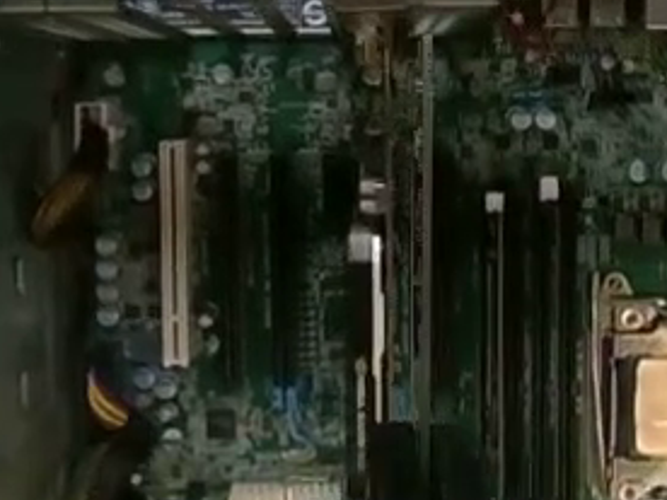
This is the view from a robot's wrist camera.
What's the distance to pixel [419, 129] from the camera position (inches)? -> 14.4 in
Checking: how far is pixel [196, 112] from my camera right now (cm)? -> 36.7 cm
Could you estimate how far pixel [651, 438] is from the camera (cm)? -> 37.5 cm
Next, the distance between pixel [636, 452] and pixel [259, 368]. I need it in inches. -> 5.9 in
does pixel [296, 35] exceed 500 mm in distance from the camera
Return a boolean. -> false
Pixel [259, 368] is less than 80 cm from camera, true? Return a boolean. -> true
